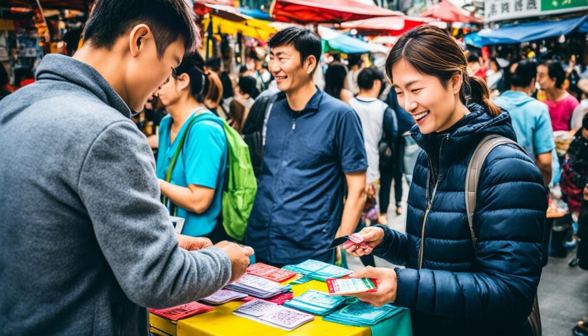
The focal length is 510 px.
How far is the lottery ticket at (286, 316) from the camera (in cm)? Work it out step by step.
Edge pixels: (258, 318), (314, 316)
Physical size ~ 19.8 cm
Size in pixels = sqrt((314 - 258)**2 + (318 - 316)**2) = 56 px
Depth = focal length * physical size / size in pixels = 510 * 19.8 / 56 = 180.3 cm
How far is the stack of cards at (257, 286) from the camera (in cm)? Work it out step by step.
Edge pixels: (225, 288), (290, 286)
Physical size ~ 26.8 cm
Size in pixels = sqrt((290 - 225)**2 + (288 - 286)**2) = 65 px
Depth = focal length * physical size / size in pixels = 510 * 26.8 / 65 = 210.3 cm
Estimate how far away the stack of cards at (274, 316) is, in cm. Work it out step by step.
Edge pixels: (233, 311), (314, 318)
Physical size ~ 29.4 cm
Size in pixels = sqrt((314 - 233)**2 + (318 - 311)**2) = 81 px
Depth = focal length * physical size / size in pixels = 510 * 29.4 / 81 = 185.1 cm
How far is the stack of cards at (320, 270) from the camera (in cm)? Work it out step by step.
Edge pixels: (282, 268), (351, 272)
Physical size ~ 31.5 cm
Size in pixels = sqrt((351 - 282)**2 + (272 - 268)**2) = 69 px
Depth = focal length * physical size / size in pixels = 510 * 31.5 / 69 = 232.8 cm
